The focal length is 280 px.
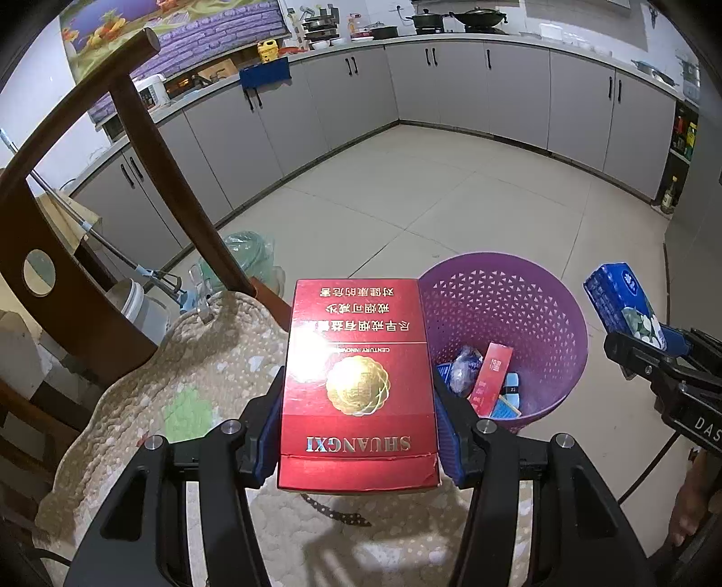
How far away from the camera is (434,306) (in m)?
0.35

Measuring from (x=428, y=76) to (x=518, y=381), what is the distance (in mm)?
1984

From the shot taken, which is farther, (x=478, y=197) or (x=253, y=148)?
(x=253, y=148)

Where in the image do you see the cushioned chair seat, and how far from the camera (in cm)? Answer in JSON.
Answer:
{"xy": [190, 375], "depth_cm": 28.4}

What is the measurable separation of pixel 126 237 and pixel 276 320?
132.2 cm

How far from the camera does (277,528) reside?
0.523 feet

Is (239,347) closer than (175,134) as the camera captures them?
Yes

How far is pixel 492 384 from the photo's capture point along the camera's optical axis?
35.5cm

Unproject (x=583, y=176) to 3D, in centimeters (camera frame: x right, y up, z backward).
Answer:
(128.5, 70.7, -107.9)

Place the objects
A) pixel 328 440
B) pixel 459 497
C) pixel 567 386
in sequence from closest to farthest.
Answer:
pixel 328 440, pixel 459 497, pixel 567 386

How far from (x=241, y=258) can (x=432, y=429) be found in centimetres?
85.7

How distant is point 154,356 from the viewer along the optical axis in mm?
271

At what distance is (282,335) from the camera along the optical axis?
10.76 inches

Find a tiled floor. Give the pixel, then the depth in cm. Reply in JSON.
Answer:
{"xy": [451, 194], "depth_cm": 113.4}

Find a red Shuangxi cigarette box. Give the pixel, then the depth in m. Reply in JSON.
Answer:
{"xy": [357, 379], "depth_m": 0.093}

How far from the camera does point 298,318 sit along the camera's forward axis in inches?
4.15

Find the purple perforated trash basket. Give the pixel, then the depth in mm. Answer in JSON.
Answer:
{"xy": [533, 298], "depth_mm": 310}

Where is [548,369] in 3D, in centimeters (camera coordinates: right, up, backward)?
(24.9, -9.1, -29.6)

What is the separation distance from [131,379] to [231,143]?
4.497 ft

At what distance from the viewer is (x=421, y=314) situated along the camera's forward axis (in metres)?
0.11

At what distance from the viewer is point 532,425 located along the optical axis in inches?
20.18
